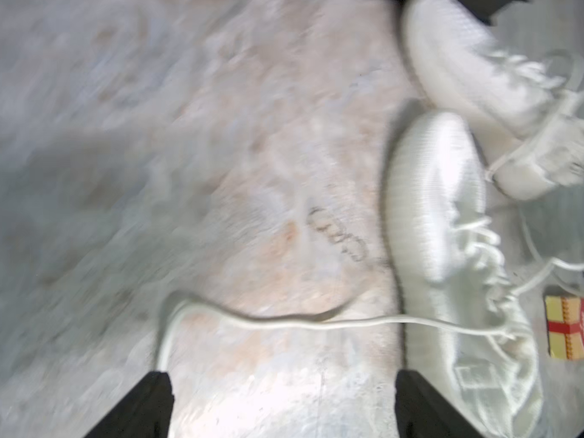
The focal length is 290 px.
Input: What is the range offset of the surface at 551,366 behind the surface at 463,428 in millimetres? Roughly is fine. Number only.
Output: 278
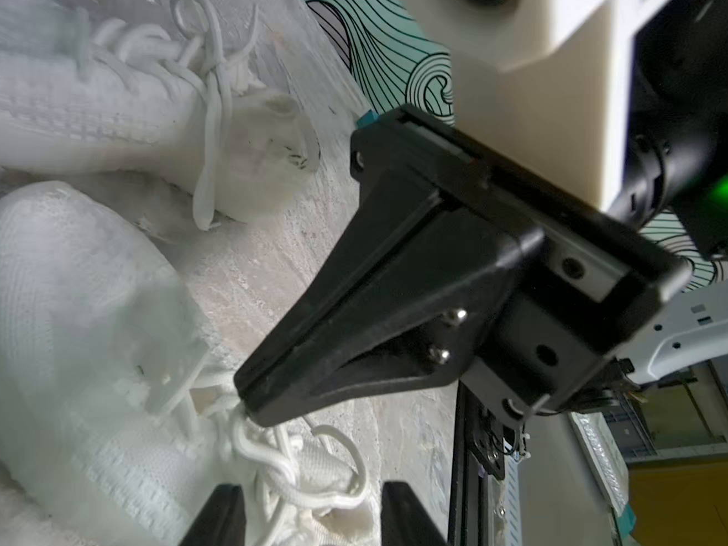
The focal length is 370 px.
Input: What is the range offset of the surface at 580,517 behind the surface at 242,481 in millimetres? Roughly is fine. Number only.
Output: 486
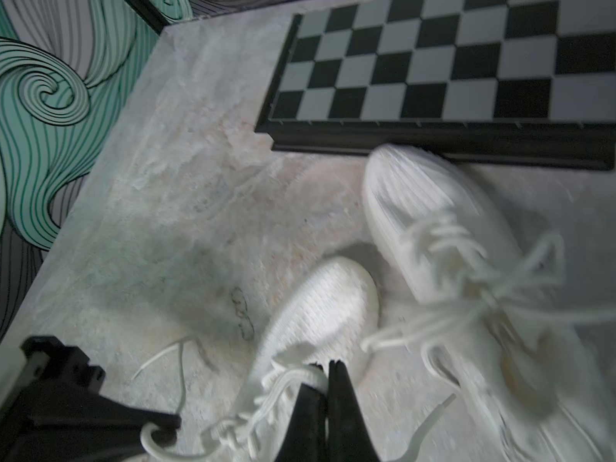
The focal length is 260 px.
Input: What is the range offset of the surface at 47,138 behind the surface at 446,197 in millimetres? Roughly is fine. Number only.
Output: 356
